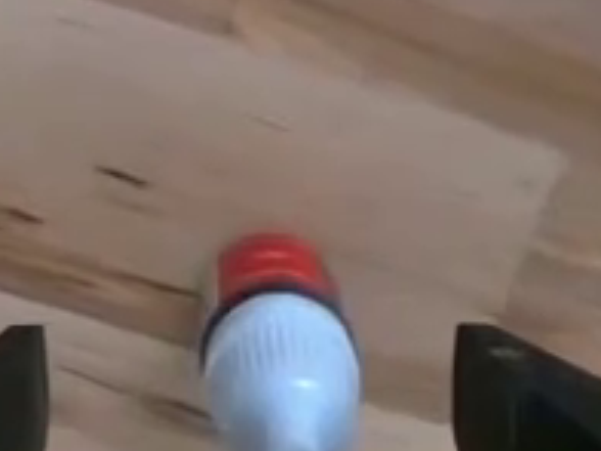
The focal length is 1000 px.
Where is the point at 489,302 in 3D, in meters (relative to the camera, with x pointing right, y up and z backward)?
(0.026, -0.011, -0.146)

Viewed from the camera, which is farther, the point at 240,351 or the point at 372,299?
the point at 372,299

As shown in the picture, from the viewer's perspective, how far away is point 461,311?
0.146 metres

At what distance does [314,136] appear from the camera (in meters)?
0.137

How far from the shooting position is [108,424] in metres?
0.147

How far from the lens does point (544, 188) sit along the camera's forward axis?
14.2cm

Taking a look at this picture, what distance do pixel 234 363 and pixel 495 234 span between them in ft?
0.158

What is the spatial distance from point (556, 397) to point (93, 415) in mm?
79

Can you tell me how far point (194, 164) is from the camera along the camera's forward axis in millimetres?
137

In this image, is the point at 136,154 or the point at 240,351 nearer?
the point at 240,351

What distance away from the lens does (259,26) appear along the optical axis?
0.435 ft

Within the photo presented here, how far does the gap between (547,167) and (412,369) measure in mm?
34

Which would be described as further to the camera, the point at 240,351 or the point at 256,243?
the point at 256,243

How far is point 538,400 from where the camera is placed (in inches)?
3.50

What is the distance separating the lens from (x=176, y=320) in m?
0.143

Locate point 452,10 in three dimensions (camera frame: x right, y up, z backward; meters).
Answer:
(0.019, 0.028, -0.134)

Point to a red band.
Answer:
(274,265)
